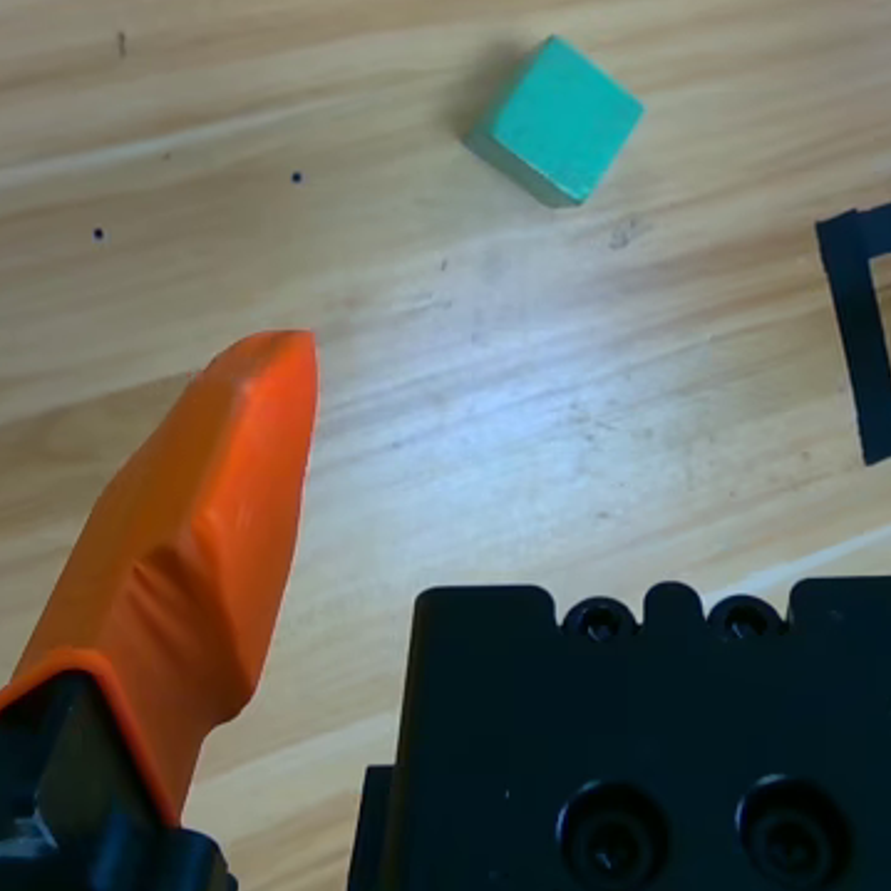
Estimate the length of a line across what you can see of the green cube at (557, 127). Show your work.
Physical size ≈ 4.0 cm
Edge pixels: (510, 89), (607, 167)
Apparent size = √((607 − 510)² + (167 − 89)²) = 124 px
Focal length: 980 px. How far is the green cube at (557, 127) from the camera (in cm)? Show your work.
Depth = focal length × physical size / apparent size = 980 × 4.0 / 124 = 31.6 cm
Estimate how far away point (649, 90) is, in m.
0.365
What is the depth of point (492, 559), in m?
0.361
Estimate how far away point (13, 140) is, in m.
0.310
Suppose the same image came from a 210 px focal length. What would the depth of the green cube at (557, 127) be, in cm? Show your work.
Depth = focal length × physical size / apparent size = 210 × 4.0 / 124 = 6.8 cm
